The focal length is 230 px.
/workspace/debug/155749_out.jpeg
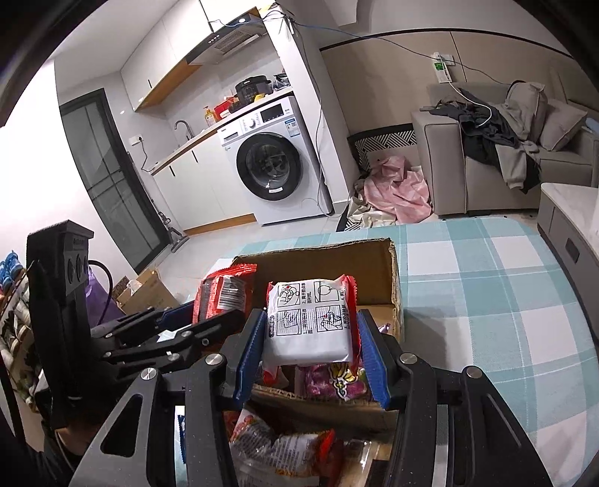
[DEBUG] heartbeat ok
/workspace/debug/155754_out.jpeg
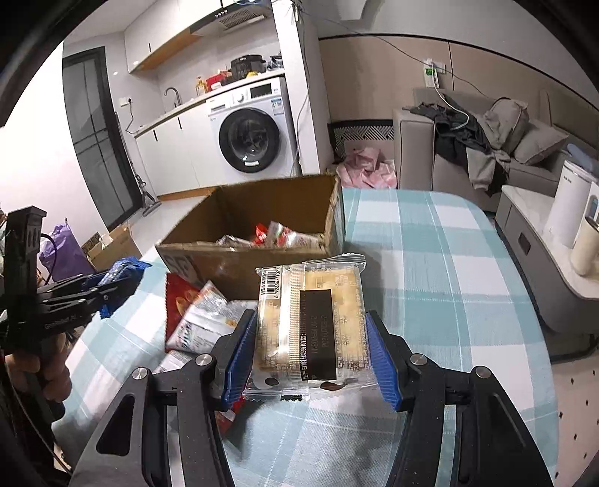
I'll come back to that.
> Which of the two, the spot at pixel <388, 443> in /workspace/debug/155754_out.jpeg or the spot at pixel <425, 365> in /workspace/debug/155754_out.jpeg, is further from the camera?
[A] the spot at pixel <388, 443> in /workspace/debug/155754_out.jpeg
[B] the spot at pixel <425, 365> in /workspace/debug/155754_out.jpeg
A
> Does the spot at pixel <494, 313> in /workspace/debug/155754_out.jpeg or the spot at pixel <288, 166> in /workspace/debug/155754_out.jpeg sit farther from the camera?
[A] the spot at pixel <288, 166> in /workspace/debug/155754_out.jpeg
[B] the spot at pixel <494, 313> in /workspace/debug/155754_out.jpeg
A
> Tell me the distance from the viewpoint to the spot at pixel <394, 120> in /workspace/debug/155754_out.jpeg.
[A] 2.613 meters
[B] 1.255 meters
B
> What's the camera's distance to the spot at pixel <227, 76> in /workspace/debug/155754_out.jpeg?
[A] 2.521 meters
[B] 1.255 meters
B
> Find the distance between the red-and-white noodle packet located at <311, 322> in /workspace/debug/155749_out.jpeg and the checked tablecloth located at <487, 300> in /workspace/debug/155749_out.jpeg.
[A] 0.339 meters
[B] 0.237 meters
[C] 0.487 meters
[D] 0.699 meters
B
